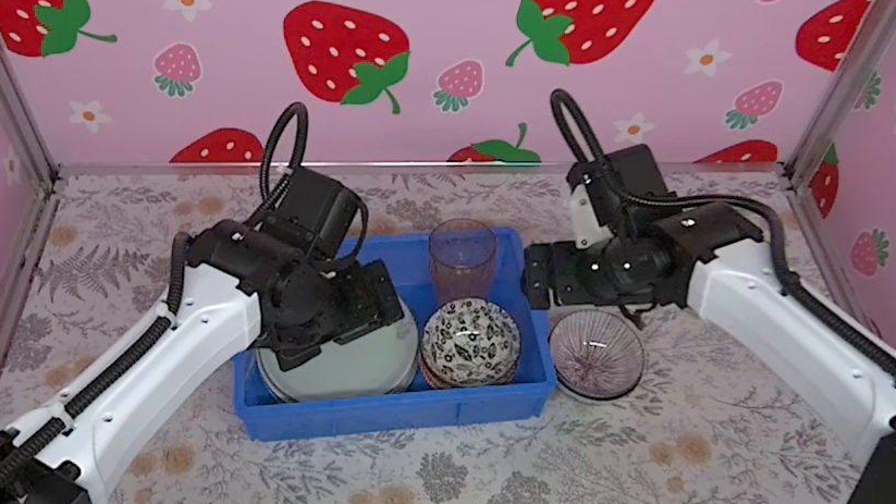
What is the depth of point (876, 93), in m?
1.100
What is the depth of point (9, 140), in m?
1.189
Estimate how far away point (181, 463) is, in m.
0.938
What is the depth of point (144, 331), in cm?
51.9
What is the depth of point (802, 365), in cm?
53.6
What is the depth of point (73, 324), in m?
1.064
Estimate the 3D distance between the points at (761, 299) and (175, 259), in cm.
41.5
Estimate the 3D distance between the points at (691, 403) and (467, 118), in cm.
51.6
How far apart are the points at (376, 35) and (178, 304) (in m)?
0.658
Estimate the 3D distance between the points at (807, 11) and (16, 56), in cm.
108.6
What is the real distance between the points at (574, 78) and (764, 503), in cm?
61.0
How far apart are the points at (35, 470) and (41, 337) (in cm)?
62.5
